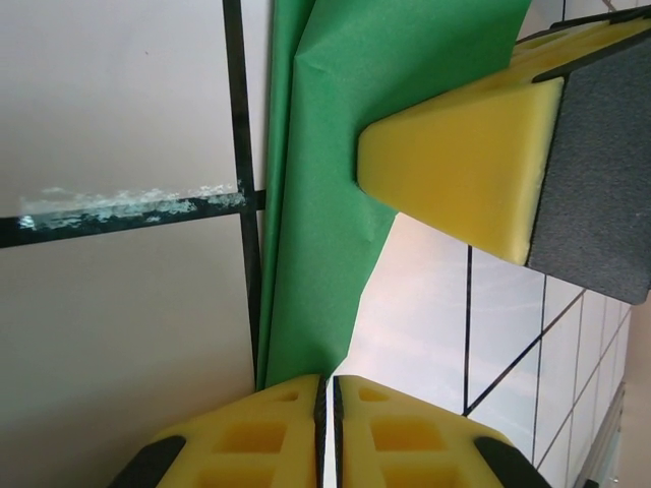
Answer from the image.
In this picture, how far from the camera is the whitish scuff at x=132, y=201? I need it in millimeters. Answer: 64
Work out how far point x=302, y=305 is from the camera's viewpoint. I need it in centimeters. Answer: 8.7
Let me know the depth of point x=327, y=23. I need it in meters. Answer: 0.076
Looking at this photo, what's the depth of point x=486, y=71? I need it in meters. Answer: 0.089
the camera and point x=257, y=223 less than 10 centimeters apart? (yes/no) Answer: Yes
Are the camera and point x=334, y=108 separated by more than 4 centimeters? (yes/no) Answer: Yes
